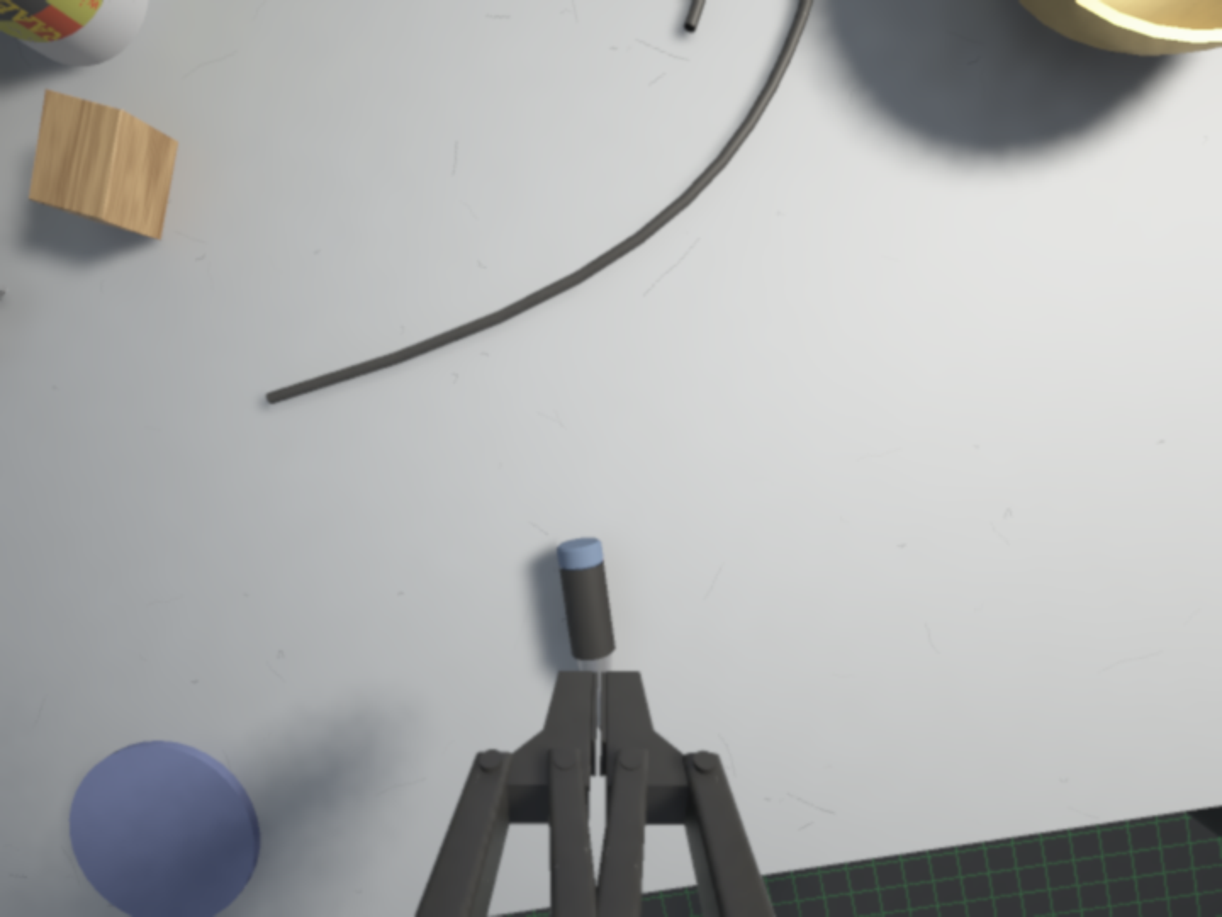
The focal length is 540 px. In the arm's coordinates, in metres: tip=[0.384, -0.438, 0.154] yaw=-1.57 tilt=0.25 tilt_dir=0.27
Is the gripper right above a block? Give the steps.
Block: pixel (102, 165)
Going straight down, the gripper lands at: (615, 577)
Offset right in the picture: about -0.192 m
Offset up in the picture: about 0.157 m
Picture right, in the arm's axes = (cos(yaw), sin(yaw)) = (cos(-1.57), sin(-1.57)) = (0.001, -1.000)
Picture up, in the arm's axes = (-sin(yaw), cos(yaw)) = (1.000, 0.001)
Move = offset right * picture right + offset up * picture up = -0.192 * (0.001, -1.000) + 0.157 * (1.000, 0.001) = (0.157, 0.192) m
Goal = tip + move = (0.384, -0.438) + (0.157, 0.192) = (0.541, -0.246) m
Distance to move = sqrt(0.157^2 + 0.192^2) = 0.248 m
Lined up (within 0.02 m)? 0.248 >= 0.02, so no
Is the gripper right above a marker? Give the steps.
Marker: pixel (588, 605)
Going straight down, the gripper lands at: (615, 577)
Offset right in the picture: about -0.010 m
Offset up in the picture: about -0.006 m
Picture right, in the arm's axes = (cos(yaw), sin(yaw)) = (cos(-1.57), sin(-1.57)) = (0.001, -1.000)
Picture up, in the arm's axes = (-sin(yaw), cos(yaw)) = (1.000, 0.001)
Move = offset right * picture right + offset up * picture up = -0.010 * (0.001, -1.000) + (-0.006) * (1.000, 0.001) = (-0.006, 0.010) m
Goal = tip + move = (0.384, -0.438) + (-0.006, 0.010) = (0.378, -0.428) m
Distance to move = sqrt((-0.006)^2 + 0.010^2) = 0.012 m
Lined up (within 0.02 m)? 0.012 < 0.02, so yes
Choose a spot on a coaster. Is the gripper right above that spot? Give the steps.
Coaster: pixel (165, 831)
Going straight down, the gripper lands at: (615, 577)
Offset right in the picture: about -0.205 m
Offset up in the picture: about -0.126 m
Picture right, in the arm's axes = (cos(yaw), sin(yaw)) = (cos(-1.57), sin(-1.57)) = (0.001, -1.000)
Picture up, in the arm's axes = (-sin(yaw), cos(yaw)) = (1.000, 0.001)
Move = offset right * picture right + offset up * picture up = -0.205 * (0.001, -1.000) + (-0.126) * (1.000, 0.001) = (-0.126, 0.205) m
Goal = tip + move = (0.384, -0.438) + (-0.126, 0.205) = (0.258, -0.233) m
Distance to move = sqrt((-0.126)^2 + 0.205^2) = 0.241 m
Lined up (within 0.02 m)? 0.241 >= 0.02, so no
